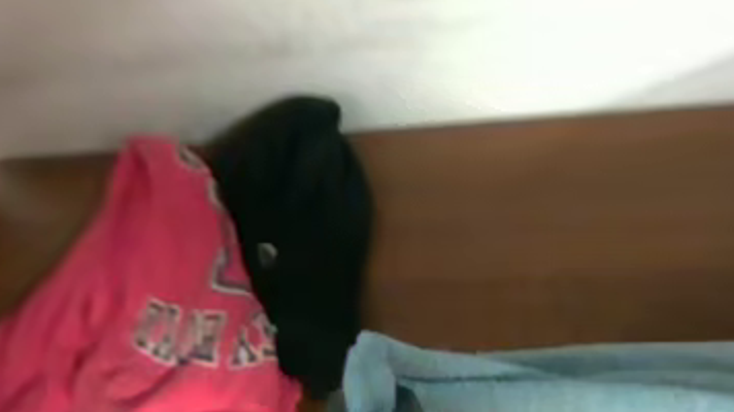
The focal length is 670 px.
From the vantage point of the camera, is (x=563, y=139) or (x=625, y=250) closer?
(x=625, y=250)

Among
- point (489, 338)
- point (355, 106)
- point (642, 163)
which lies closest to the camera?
point (489, 338)

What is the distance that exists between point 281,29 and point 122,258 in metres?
0.227

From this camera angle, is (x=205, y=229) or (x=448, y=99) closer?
(x=205, y=229)

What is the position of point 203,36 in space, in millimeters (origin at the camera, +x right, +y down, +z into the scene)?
(-131, -136, 534)

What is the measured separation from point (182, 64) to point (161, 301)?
0.653 feet

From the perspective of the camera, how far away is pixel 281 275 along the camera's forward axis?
1.805ft

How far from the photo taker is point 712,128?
0.555 meters

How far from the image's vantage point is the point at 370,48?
53.4 cm

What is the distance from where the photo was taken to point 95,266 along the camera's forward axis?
564 mm

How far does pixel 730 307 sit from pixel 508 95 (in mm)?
242

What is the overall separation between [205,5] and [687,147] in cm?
40.7

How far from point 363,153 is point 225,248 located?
0.535 ft

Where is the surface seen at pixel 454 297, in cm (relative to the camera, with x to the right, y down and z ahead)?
(7.1, 7.4, 54.2)

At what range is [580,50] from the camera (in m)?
0.521

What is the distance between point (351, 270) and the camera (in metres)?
0.555

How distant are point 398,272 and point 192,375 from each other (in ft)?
0.602

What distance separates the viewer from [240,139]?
0.606 m

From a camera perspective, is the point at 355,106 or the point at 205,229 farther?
the point at 355,106

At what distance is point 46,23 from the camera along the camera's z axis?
0.533 meters

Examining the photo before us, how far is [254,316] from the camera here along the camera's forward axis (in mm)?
520

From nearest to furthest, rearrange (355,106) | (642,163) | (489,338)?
(489,338) < (642,163) < (355,106)

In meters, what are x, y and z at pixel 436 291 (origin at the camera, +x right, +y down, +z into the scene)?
(0.056, 0.069, 0.548)
